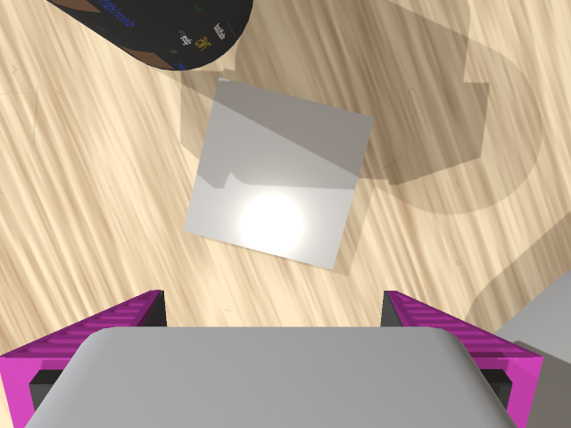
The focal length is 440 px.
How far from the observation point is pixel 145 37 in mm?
155

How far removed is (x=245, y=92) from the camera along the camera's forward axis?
0.681 feet

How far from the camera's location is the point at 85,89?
0.711 feet

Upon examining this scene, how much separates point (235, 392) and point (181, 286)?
155 mm

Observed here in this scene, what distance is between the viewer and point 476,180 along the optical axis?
0.710 ft

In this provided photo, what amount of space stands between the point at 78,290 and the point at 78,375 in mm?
162

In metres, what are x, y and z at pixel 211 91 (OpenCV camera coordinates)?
(-0.036, -0.060, 0.215)

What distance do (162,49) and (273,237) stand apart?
3.81 inches

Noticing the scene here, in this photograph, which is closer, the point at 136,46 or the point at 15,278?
the point at 136,46

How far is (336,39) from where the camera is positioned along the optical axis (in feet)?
0.69

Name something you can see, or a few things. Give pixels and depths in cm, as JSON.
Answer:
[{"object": "tile", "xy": [277, 173], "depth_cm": 21.1}]

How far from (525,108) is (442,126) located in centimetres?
4.0

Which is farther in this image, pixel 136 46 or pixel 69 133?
pixel 69 133

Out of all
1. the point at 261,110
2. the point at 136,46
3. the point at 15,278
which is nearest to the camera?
the point at 136,46

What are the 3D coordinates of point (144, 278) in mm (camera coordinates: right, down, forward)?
(-73, 33, 227)

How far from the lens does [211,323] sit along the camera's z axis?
0.23 m

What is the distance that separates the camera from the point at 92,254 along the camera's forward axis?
226mm

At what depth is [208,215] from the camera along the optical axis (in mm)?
215
